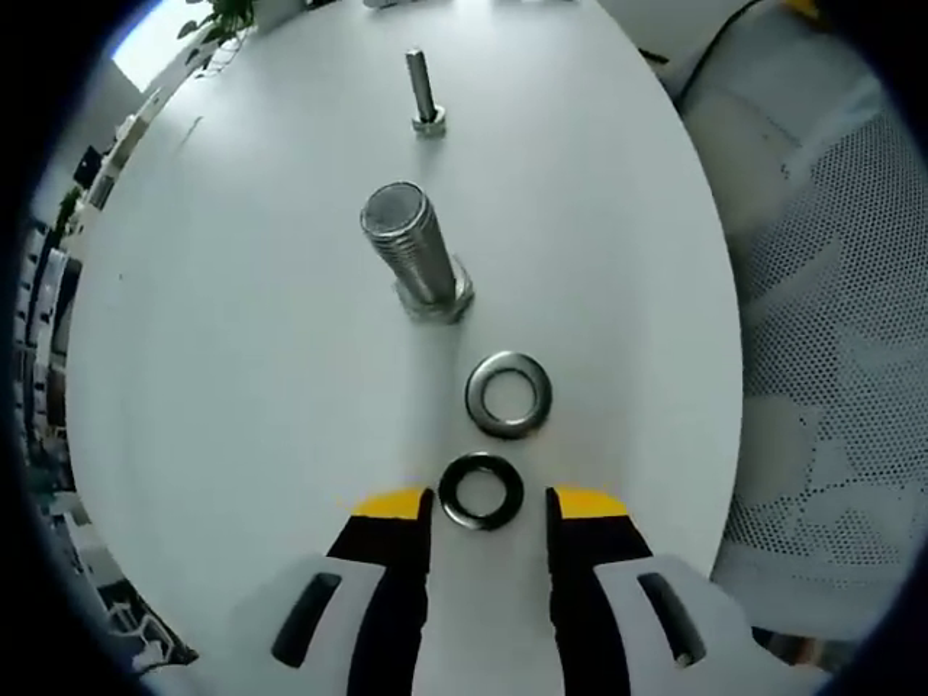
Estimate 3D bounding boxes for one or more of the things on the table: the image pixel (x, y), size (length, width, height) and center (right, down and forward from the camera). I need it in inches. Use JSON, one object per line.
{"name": "silver metal bolt", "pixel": [399, 221], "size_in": [1.0, 0.9, 2.8], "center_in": [-0.5, -1.0, 4.1]}

